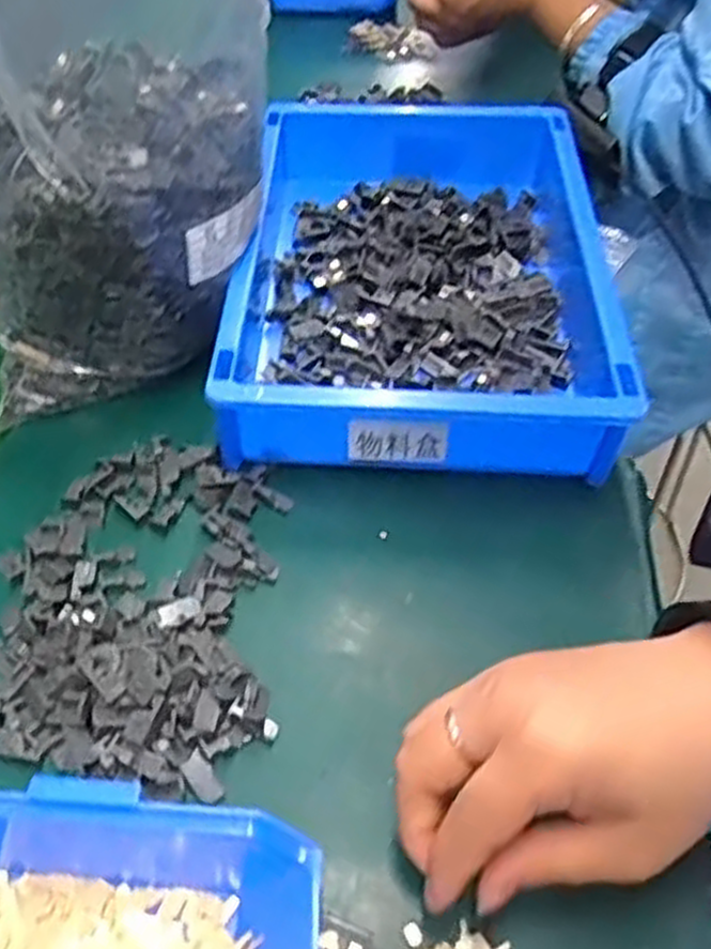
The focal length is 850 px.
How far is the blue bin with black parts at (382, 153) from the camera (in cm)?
52.0
